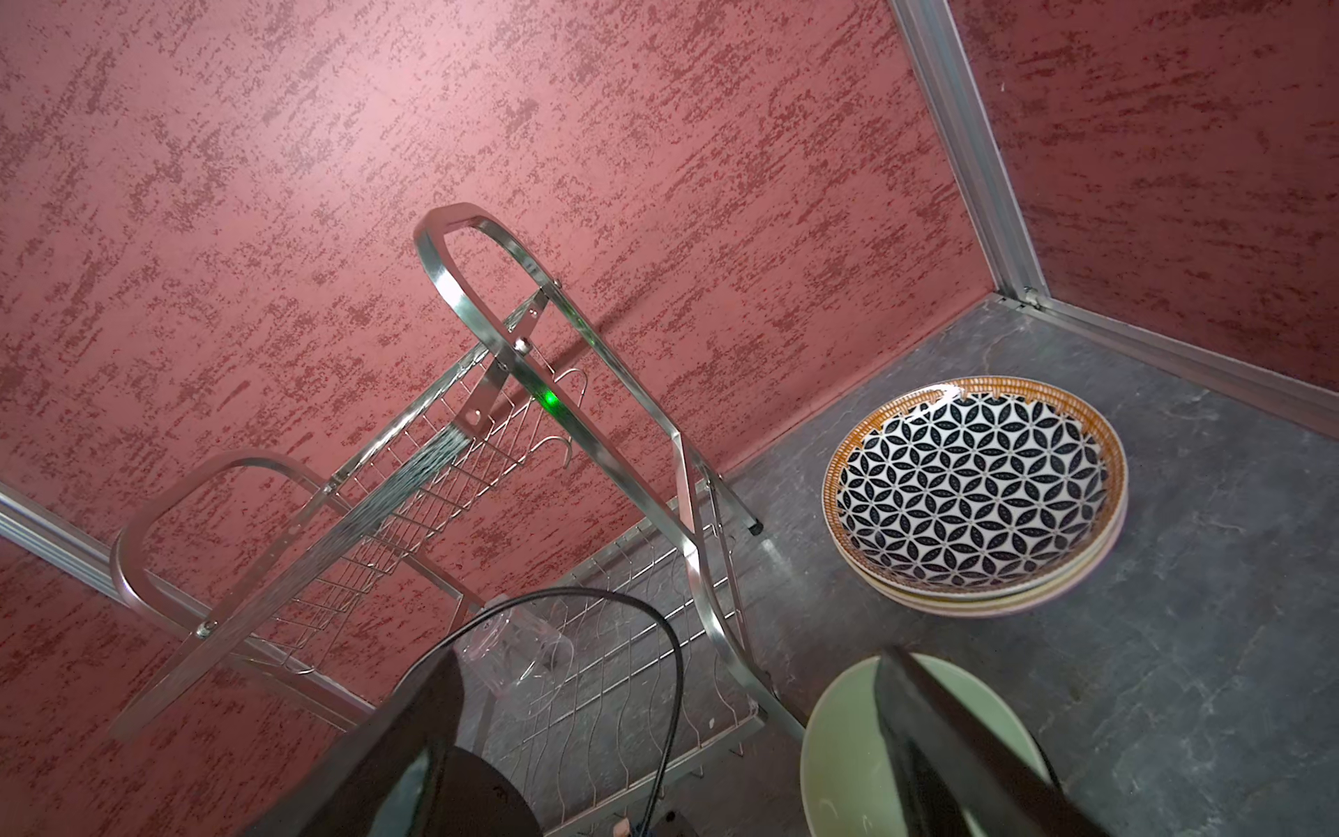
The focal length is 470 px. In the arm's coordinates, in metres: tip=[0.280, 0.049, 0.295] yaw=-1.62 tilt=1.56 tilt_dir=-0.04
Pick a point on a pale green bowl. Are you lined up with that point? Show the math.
Pale green bowl: at (848, 761)
Where the gripper would land if lowered vertically: below the picture
Offset right in the picture ≈ -0.043 m
Offset up in the picture ≈ 0.093 m
Picture right, in the arm's axes = (cos(yaw), sin(yaw)) = (cos(-1.62), sin(-1.62)) = (-0.049, -0.999)
Picture up, in the arm's axes = (-sin(yaw), cos(yaw)) = (0.999, -0.049)
Move = offset right × picture right + offset up × picture up = -0.043 × (-0.049, -0.999) + 0.093 × (0.999, -0.049) = (0.095, 0.038) m
Target = tip + move = (0.280, 0.049) + (0.095, 0.038) = (0.375, 0.087) m
Length of the move = √(0.095² + 0.038²) = 0.102 m
Lined up (within 0.02 m)? 0.102 ≥ 0.02, so no
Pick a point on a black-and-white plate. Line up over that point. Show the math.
Black-and-white plate: at (971, 492)
Where the gripper would land if lowered vertically: below the picture
Offset right in the picture ≈ 0.110 m
Offset up in the picture ≈ 0.245 m
Picture right, in the arm's axes = (cos(yaw), sin(yaw)) = (cos(-1.62), sin(-1.62)) = (-0.049, -0.999)
Picture up, in the arm's axes = (-sin(yaw), cos(yaw)) = (0.999, -0.049)
Move = offset right × picture right + offset up × picture up = 0.110 × (-0.049, -0.999) + 0.245 × (0.999, -0.049) = (0.239, -0.122) m
Target = tip + move = (0.280, 0.049) + (0.239, -0.122) = (0.519, -0.073) m
Length of the move = √(0.239² + (-0.122)²) = 0.268 m
Lined up to begin with (within 0.02 m)? 0.268 ≥ 0.02, so no
